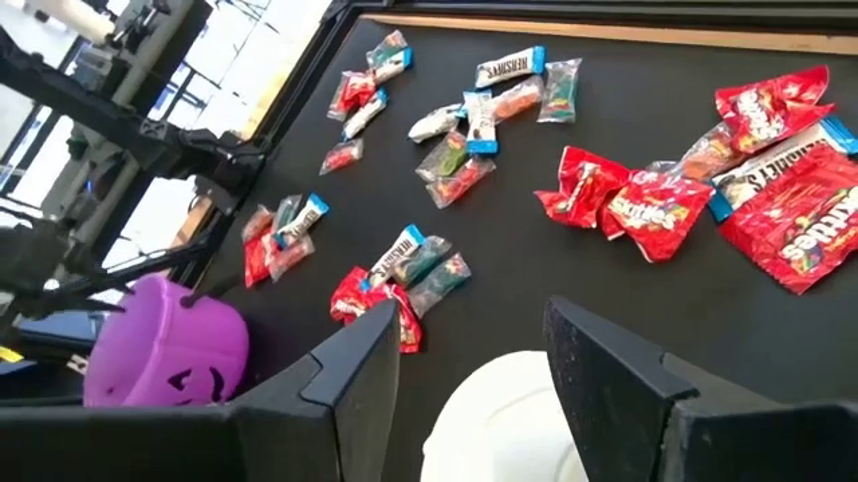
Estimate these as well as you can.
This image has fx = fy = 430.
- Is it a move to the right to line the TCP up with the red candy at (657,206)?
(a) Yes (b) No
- a
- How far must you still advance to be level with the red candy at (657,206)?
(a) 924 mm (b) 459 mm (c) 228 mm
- c
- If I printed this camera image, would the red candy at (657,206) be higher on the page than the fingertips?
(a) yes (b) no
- a
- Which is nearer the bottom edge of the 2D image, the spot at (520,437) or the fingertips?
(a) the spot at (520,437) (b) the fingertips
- a
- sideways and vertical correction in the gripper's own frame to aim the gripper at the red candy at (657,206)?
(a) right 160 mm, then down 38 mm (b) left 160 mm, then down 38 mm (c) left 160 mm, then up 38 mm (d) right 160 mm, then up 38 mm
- a
